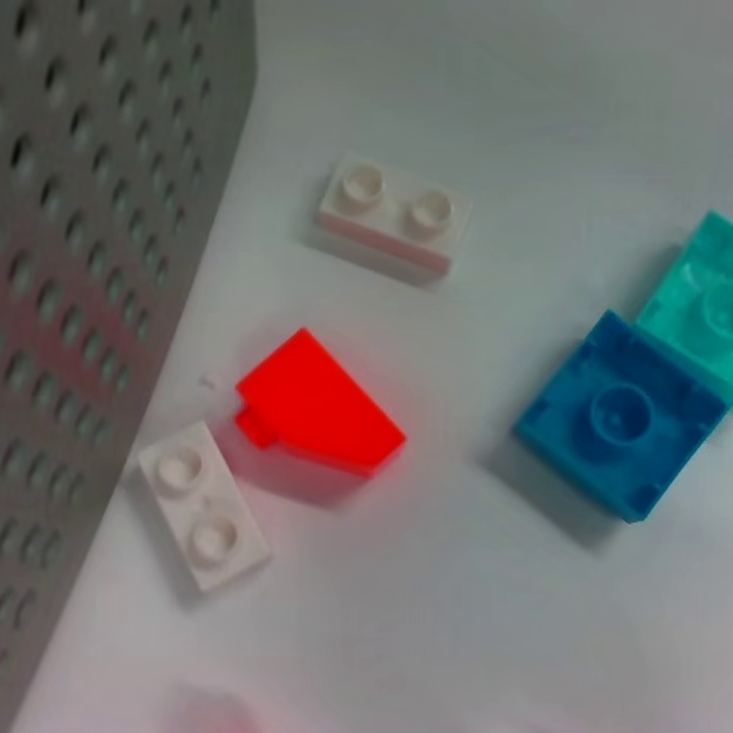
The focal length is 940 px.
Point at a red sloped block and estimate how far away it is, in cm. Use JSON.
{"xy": [303, 402], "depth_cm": 19.0}
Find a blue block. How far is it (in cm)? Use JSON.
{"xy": [619, 418], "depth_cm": 19.7}
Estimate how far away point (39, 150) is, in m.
0.111
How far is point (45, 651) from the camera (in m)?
0.191
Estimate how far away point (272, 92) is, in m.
0.222
